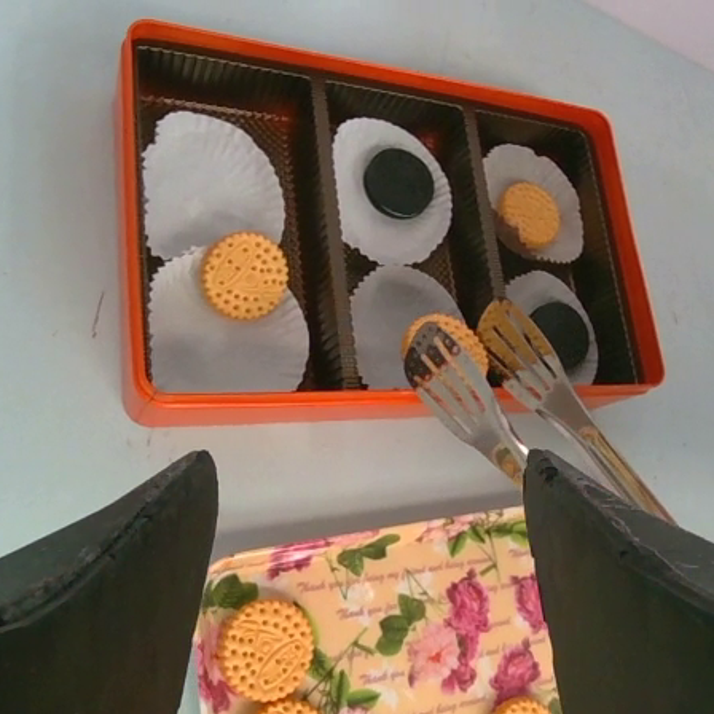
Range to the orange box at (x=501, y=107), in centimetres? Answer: Looking through the camera, the orange box at (x=501, y=107) is about 44.5 centimetres away.
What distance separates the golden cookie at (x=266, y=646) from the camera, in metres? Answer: The golden cookie at (x=266, y=646) has a depth from the camera of 0.335 metres.
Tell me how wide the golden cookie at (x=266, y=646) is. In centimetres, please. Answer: The width across the golden cookie at (x=266, y=646) works out to 4.7 centimetres.
